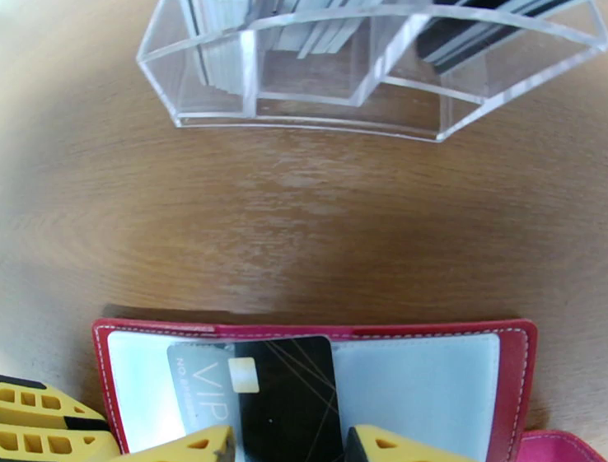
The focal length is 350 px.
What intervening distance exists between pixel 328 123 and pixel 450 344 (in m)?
0.078

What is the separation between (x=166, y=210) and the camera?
0.392 ft

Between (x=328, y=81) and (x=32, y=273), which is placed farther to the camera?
(x=32, y=273)

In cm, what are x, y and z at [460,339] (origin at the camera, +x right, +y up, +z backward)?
(4.7, -3.2, -9.3)

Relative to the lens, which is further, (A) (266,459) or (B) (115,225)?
(B) (115,225)

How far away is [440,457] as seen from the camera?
62 mm

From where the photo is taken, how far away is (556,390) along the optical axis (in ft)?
0.276

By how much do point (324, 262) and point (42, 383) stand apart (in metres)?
0.136

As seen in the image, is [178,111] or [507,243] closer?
[507,243]

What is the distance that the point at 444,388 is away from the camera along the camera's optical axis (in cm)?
9.2

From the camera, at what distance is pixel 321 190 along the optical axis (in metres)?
0.107

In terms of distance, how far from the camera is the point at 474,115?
0.084 meters

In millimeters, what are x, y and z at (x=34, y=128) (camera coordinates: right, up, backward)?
(-157, 64, -146)

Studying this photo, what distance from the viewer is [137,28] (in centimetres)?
13.2

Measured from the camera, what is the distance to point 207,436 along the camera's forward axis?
0.073 metres

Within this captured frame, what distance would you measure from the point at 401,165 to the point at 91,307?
13.5 cm

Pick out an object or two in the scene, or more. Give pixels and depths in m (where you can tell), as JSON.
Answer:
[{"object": "black credit card", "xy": [285, 396], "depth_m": 0.093}, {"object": "clear acrylic rack", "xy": [350, 109]}, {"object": "red card holder", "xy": [309, 332], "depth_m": 0.104}]

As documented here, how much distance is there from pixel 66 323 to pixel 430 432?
16.1 cm
